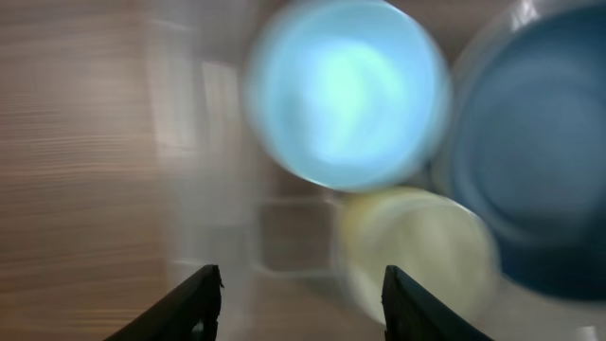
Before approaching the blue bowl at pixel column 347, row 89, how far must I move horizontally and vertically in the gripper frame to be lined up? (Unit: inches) right: 1.3, up: 1.0
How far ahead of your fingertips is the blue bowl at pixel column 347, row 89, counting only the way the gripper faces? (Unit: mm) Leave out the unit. 168
